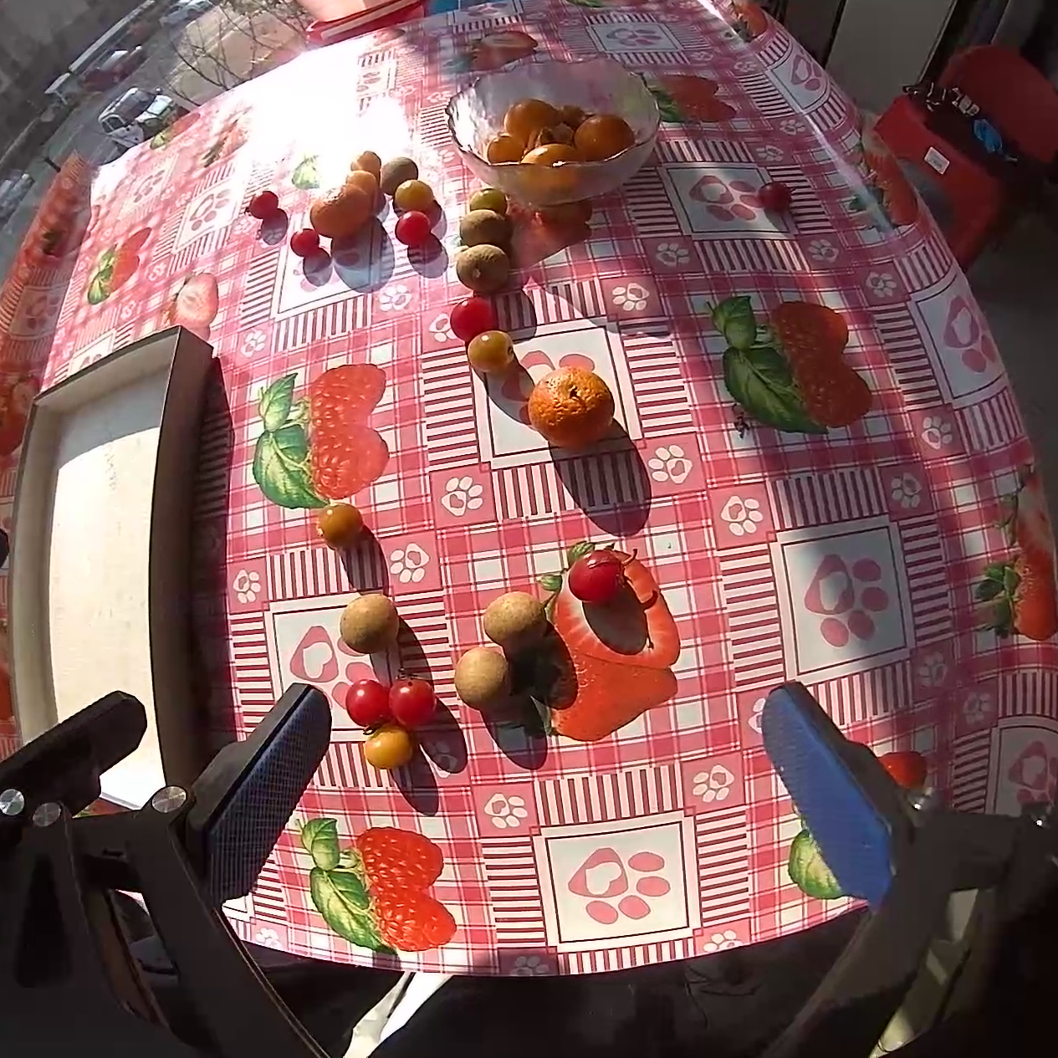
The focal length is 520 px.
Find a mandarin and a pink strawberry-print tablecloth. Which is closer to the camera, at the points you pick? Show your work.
Mandarin: pixel (570, 406), depth ~ 20.7 cm
Pink strawberry-print tablecloth: pixel (725, 440), depth ~ 22.9 cm
Compare the depths: 20.7 < 22.9
Answer: mandarin
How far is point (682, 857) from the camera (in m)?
0.204
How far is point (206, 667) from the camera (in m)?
0.238
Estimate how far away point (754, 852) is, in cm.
19.9
